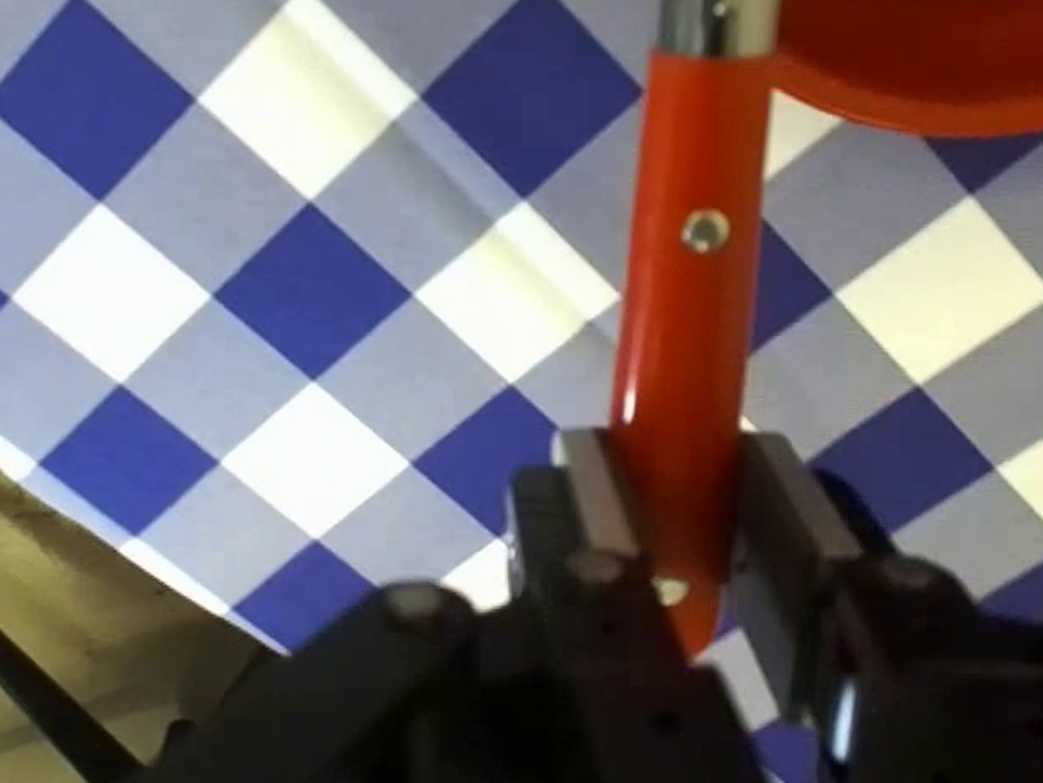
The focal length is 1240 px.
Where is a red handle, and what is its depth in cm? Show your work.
Position in the image: (706, 95)
Edges: (621, 345), (748, 357)
Apparent span = sqrt((748 - 621)**2 + (357 - 345)**2) = 128 px
True span ~ 1.6 cm
Distance from the camera = focal length * true span / apparent span = 1240 * 1.6 / 128 = 15.5 cm
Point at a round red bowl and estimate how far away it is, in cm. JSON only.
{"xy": [1006, 58], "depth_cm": 27.7}
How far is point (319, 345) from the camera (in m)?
0.38
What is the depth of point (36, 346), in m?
0.38
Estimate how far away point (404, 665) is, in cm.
11.0
